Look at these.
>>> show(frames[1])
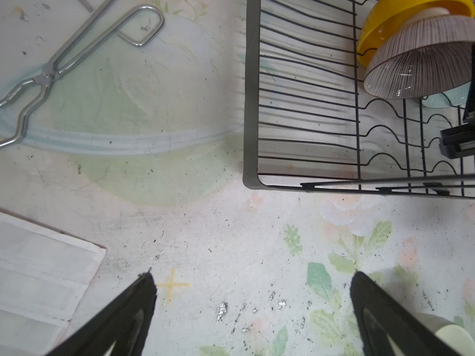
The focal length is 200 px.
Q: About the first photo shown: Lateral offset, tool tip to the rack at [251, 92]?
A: 0.1 cm left
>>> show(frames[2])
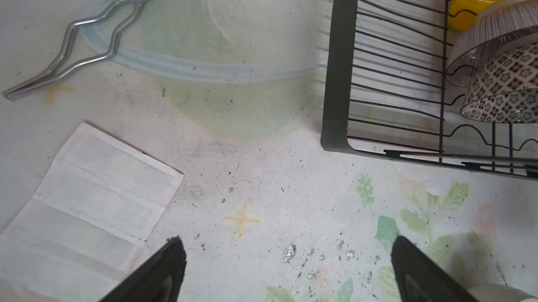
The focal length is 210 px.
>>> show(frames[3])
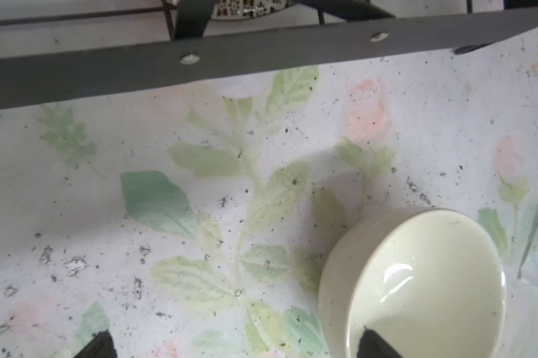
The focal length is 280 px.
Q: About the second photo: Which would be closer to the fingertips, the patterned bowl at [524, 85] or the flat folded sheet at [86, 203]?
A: the flat folded sheet
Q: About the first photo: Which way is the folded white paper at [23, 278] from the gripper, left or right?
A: left
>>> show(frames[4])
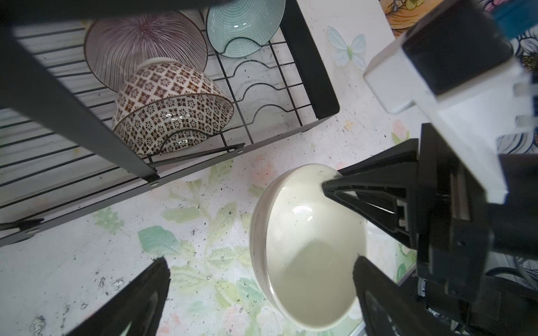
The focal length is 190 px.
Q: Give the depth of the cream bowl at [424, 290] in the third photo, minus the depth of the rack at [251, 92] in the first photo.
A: -4.1 cm
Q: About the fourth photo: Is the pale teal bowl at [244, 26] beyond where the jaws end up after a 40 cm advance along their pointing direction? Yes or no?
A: no
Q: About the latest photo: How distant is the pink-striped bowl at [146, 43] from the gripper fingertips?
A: about 26.8 cm
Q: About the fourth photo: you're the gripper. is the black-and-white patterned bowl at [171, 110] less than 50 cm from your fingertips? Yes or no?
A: yes
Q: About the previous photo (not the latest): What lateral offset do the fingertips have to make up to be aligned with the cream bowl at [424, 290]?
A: 13.2 cm right
